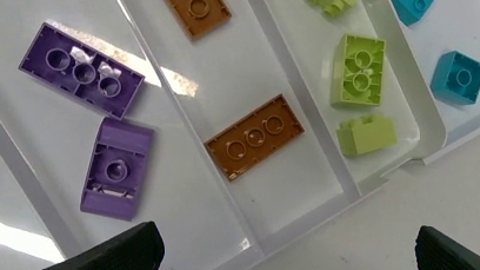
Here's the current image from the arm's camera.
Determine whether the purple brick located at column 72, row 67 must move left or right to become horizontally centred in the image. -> Right.
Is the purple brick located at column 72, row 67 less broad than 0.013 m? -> Nope.
